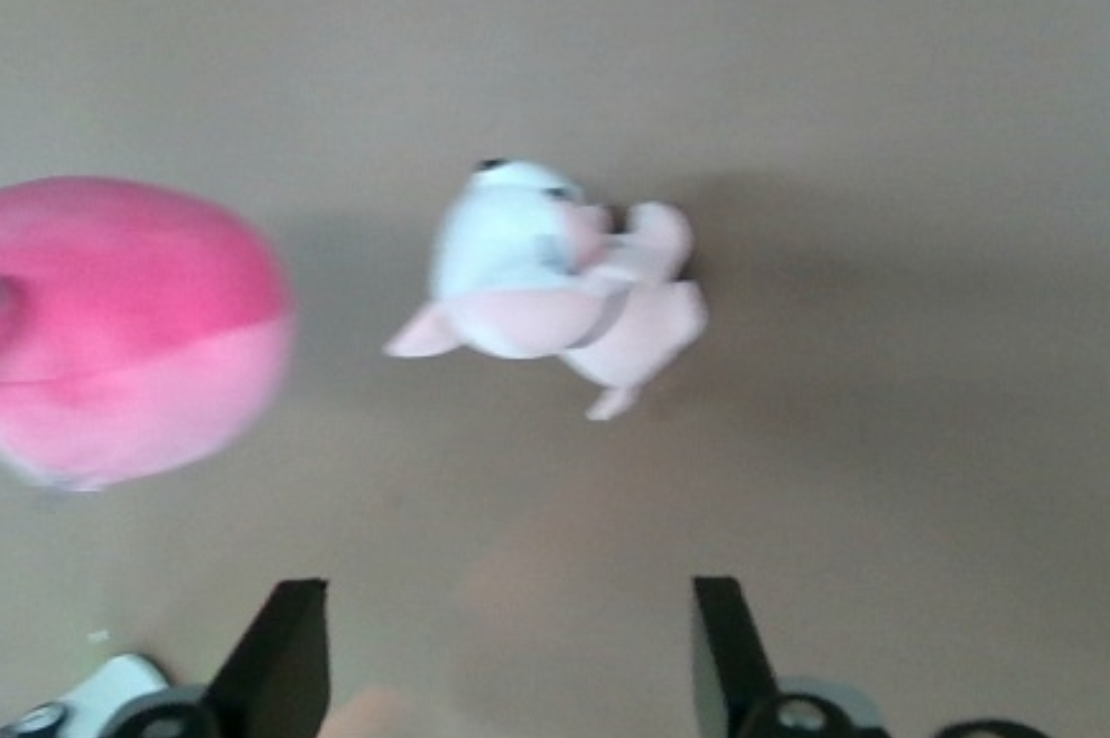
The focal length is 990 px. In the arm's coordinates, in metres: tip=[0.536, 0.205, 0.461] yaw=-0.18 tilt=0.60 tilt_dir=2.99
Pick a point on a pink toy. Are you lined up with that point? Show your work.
Pink toy: pixel (533, 281)
Spot straight below the gripper: (1017, 270)
Error right in the image ≈ -0.215 m
Error up in the image ≈ 0.001 m
Image right, in the arm's axes = (cos(yaw), sin(yaw)) = (cos(-0.18), sin(-0.18)) = (0.984, -0.179)
Image up, in the arm's axes = (-sin(yaw), cos(yaw)) = (0.179, 0.984)
Move = error right * image right + error up * image up = -0.215 * (0.984, -0.179) + 0.001 * (0.179, 0.984) = (-0.211, 0.039) m
New position = tip + move = (0.536, 0.205) + (-0.211, 0.039) = (0.325, 0.244) m
Distance to move = sqrt((-0.211)^2 + 0.039^2) = 0.215 m
Lined up (within 0.02 m)? 0.215 >= 0.02, so no
